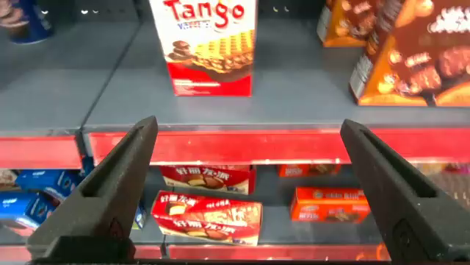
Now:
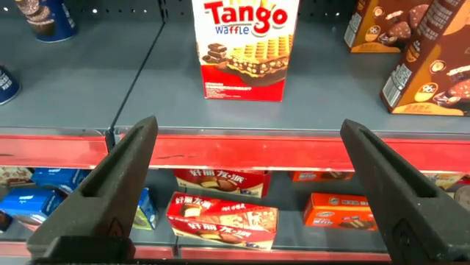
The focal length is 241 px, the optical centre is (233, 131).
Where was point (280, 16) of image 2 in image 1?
[239, 11]
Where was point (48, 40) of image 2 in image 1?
[21, 42]
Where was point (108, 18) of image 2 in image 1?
[85, 19]
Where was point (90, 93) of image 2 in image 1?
[62, 93]
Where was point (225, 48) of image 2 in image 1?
[189, 45]
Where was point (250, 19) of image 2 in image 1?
[210, 15]
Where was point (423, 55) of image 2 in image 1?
[380, 47]
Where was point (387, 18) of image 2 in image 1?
[356, 12]
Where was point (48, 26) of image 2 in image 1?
[20, 28]
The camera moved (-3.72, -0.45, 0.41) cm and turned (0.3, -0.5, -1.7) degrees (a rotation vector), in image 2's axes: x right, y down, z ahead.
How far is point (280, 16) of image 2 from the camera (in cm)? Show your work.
In image 1: (239, 11)
Lens distortion: small
Without the rotation = (239, 11) rotated by (-0.3, 0.5, 1.7) degrees = (245, 13)
Shift in x = 245 − 280 = -35 px
Pixels from centre = 245 − 233 = 12 px
Depth = (focal length × move right − pixels from centre × move ahead) ÷ shift = (241 × (-3.72) − 12 × 0.41) ÷ (-35) = (-896.52 − 4.92) ÷ (-35) = -901.44 ÷ (-35) = 25.8 cm
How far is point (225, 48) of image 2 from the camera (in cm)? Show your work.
In image 1: (189, 45)
Lens distortion: small
Without the rotation = (189, 45) rotated by (-0.3, 0.5, 1.7) degrees = (194, 45)
Shift in x = 194 − 225 = -31 px
Pixels from centre = 194 − 233 = -39 px
Depth = (focal length × move right − pixels from centre × move ahead) ÷ shift = (241 × (-3.72) − (-39) × 0.41) ÷ (-31) = (-896.52 − (-15.99)) ÷ (-31) = -880.53 ÷ (-31) = 28.4 cm
